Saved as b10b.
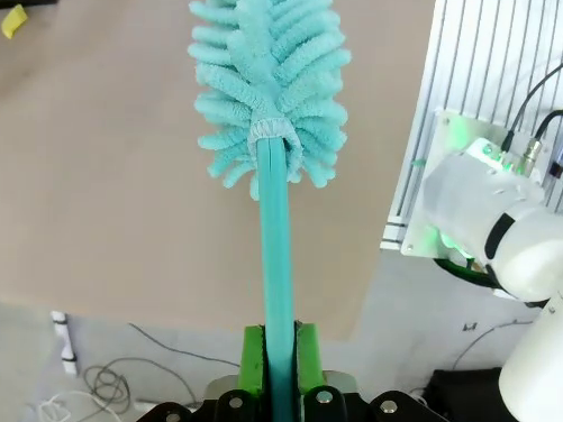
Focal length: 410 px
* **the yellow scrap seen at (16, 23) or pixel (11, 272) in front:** yellow scrap seen at (16, 23)
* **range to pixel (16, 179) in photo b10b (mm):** 415
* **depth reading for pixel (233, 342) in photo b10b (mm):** 1634
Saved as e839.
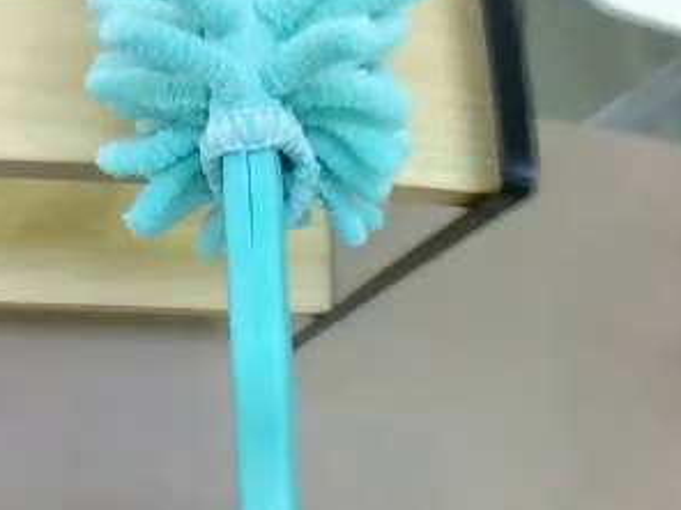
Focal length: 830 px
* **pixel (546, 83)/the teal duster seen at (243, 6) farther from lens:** pixel (546, 83)
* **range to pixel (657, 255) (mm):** 675
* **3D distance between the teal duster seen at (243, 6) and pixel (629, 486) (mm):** 580
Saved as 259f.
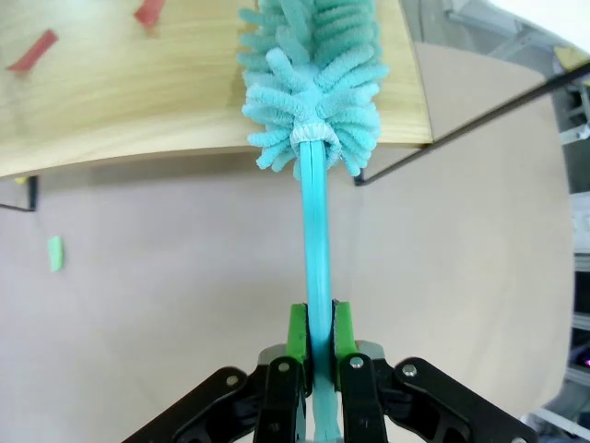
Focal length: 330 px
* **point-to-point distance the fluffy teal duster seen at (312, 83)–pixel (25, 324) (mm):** 427
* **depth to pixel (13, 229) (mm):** 306
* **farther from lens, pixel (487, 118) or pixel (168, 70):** pixel (168, 70)
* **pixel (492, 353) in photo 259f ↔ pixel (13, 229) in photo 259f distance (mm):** 669
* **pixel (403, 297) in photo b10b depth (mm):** 1593
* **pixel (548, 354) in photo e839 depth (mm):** 620
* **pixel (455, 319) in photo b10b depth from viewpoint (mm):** 1658
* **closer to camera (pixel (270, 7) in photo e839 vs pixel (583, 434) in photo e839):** pixel (270, 7) in photo e839
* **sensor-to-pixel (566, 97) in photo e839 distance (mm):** 1844
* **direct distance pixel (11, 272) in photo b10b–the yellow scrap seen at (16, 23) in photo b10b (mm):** 323
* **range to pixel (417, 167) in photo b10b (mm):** 594
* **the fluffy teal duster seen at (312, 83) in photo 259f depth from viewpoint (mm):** 137
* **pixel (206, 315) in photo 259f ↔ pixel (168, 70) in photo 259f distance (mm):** 251
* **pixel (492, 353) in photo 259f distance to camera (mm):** 407
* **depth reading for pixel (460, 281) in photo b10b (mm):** 1588
